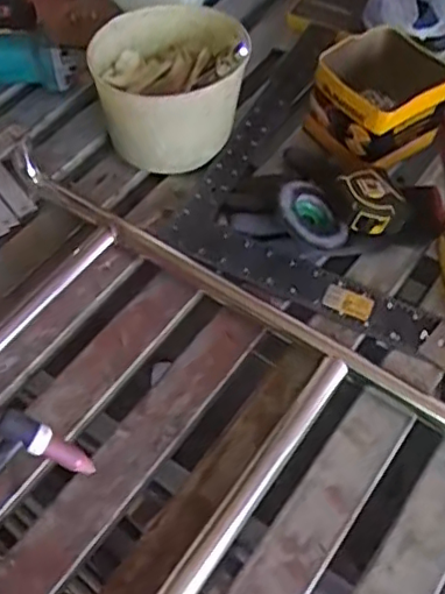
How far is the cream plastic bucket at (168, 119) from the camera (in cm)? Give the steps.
Edge pixels: (168, 4), (168, 174)
Actual size ≈ 19.2 cm
Size in the image = 174 − 4 = 170 px
Focal length ≈ 660 px
Depth = focal length × actual size / size in the image = 660 × 19.2 / 170 = 74.5 cm
